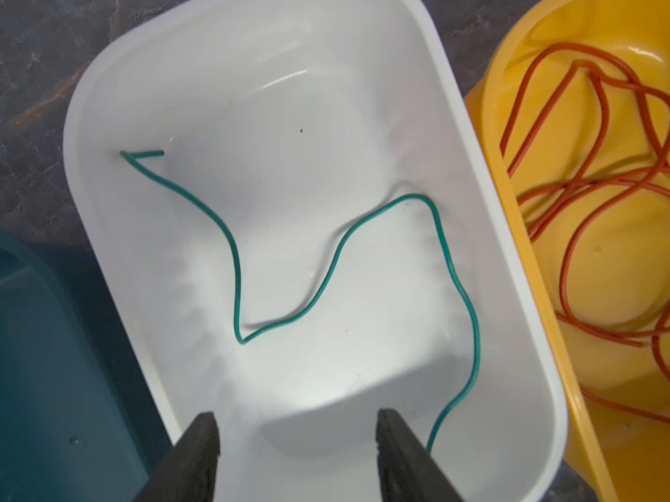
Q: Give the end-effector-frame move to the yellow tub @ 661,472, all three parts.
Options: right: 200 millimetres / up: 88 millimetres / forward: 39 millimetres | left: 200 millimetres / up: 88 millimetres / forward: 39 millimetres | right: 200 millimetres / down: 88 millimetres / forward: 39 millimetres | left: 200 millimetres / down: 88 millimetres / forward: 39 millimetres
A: right: 200 millimetres / down: 88 millimetres / forward: 39 millimetres
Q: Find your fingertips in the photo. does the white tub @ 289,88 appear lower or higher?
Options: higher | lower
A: higher
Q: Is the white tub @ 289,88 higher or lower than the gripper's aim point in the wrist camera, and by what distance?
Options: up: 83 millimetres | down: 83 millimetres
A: up: 83 millimetres
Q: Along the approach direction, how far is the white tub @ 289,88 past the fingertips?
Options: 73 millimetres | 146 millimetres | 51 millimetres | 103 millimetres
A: 146 millimetres
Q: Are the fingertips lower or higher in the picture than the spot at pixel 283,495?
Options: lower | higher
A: higher
